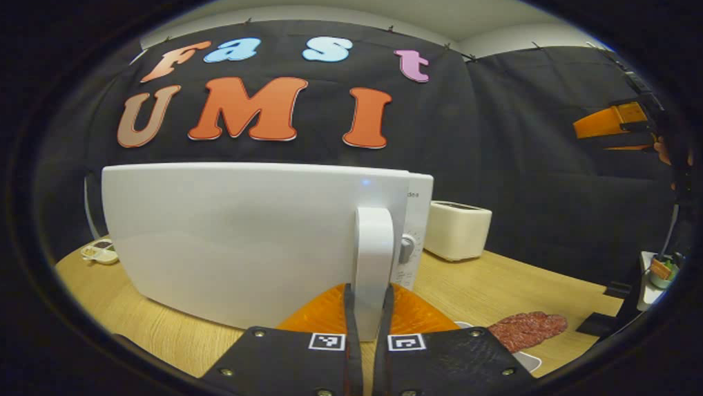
Between the tabletop at x=512, y=280 and the microwave door at x=242, y=239, the nearer to the camera turns out to be the microwave door.
Going straight from the door handle at x=373, y=253 to the tabletop at x=512, y=280 covers 38.9 cm.
The camera sees the surface at x=259, y=322 at a depth of 15.8 cm.
Measured from the camera, the surface at x=413, y=81 is 80.5 cm away.
In this image, the depth of the door handle at x=373, y=253 is roughly 12.1 cm.
The surface at x=255, y=299 has a depth from the camera of 15.2 cm.
Relative to the camera, the surface at x=188, y=200 sits at a depth of 13.3 cm.
The z-distance from the camera to the surface at x=213, y=298 is 15.1 cm.
